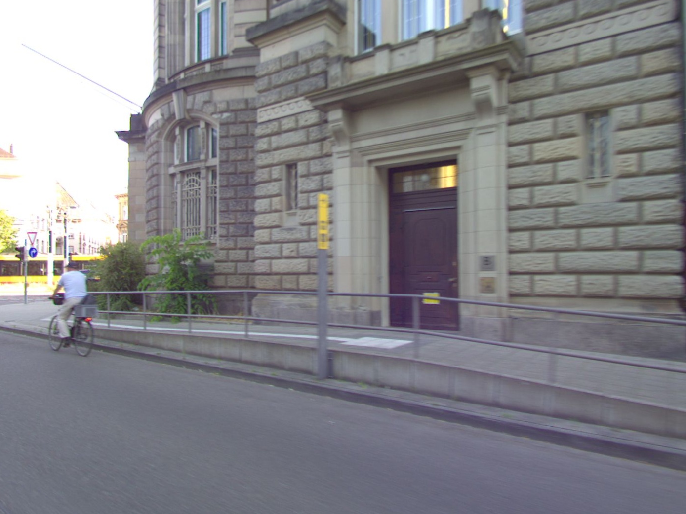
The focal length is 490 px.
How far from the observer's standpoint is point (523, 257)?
8.26 metres

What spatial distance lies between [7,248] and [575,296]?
66.6 metres

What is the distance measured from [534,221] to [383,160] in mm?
2972

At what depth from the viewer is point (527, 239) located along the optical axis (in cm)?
822

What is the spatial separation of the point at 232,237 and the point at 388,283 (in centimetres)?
530

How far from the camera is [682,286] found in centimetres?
719

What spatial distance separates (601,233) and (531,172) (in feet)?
4.48

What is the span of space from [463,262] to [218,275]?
24.0 feet

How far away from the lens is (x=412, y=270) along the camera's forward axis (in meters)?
10.0

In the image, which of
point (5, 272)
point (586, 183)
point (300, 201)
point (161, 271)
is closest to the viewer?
point (586, 183)

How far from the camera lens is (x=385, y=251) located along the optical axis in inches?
400

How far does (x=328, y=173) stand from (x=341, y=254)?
1.70 meters

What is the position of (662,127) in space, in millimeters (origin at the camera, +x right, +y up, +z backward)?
(4396, 1753, -7371)

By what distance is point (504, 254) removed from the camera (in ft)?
27.2

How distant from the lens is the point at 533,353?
715 cm

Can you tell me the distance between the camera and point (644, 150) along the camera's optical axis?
24.8 ft

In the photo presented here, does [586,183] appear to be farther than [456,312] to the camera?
No

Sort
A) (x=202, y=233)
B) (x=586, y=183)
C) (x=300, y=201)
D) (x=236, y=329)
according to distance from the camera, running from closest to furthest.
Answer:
1. (x=586, y=183)
2. (x=236, y=329)
3. (x=300, y=201)
4. (x=202, y=233)

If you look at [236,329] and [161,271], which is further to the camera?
[161,271]

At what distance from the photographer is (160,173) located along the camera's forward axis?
15071 mm

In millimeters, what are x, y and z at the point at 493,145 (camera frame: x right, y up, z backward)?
(2454, 1785, -8463)

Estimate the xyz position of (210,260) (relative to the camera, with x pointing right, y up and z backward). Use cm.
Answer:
(-384, -10, -1393)
